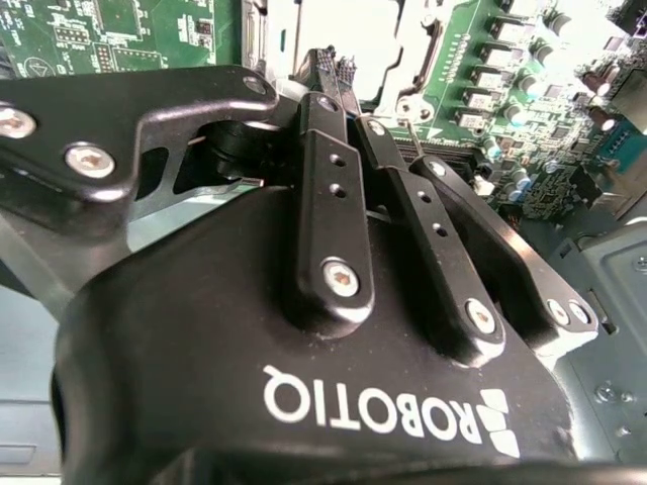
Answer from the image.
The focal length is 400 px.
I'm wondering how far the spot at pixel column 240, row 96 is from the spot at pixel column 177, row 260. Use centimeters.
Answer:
Estimated: 5.9 cm.
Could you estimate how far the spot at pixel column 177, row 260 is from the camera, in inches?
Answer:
It's roughly 2.8 in from the lens.
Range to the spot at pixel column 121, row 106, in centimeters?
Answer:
Roughly 8.7 cm.
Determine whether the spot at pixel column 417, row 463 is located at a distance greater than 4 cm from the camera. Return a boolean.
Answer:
true
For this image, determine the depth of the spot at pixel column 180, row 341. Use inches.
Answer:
Maybe 2.4 in.
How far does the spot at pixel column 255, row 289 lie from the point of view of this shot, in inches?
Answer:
Roughly 2.8 in from the viewpoint.
